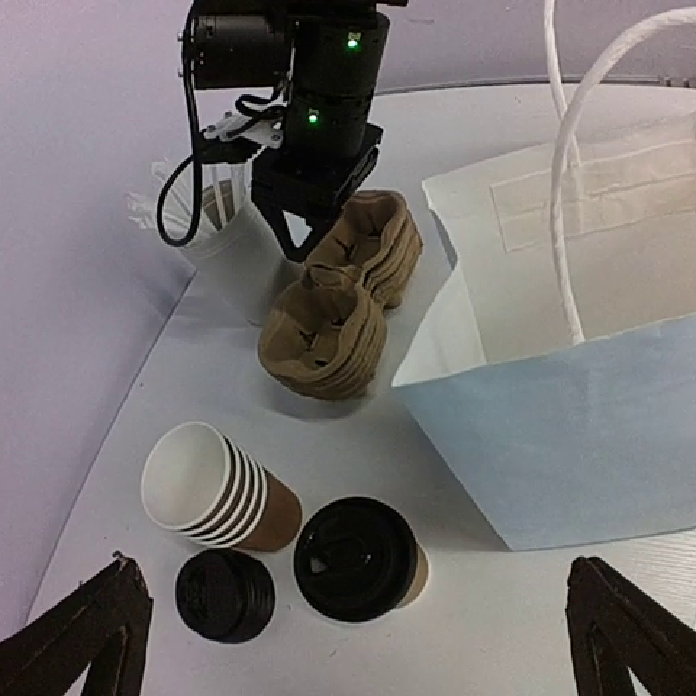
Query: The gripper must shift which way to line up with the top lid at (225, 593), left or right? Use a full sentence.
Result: Aligning the TCP with the top lid at (225, 593) requires a shift to the left.
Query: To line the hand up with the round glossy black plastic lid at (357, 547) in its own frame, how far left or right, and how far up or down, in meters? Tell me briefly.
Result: You'd move 0.003 m to the left and 0.168 m down.
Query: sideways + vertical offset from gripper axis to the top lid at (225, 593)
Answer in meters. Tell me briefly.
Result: Move 0.122 m to the left and 0.282 m down.
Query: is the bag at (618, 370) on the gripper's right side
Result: yes
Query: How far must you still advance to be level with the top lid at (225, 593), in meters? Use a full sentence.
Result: Along where the gripper points, the separation between its tips and the top lid at (225, 593) is 0.192 m.
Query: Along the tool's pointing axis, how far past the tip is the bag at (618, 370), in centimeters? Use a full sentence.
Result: Along the gripper's pointing direction, the bag at (618, 370) lies ahead of the fingertips by 6.7 cm.
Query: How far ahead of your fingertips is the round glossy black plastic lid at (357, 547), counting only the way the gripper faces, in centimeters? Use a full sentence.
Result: Depth-wise, along the approach, the round glossy black plastic lid at (357, 547) lies in front of the fingers by 15.8 cm.
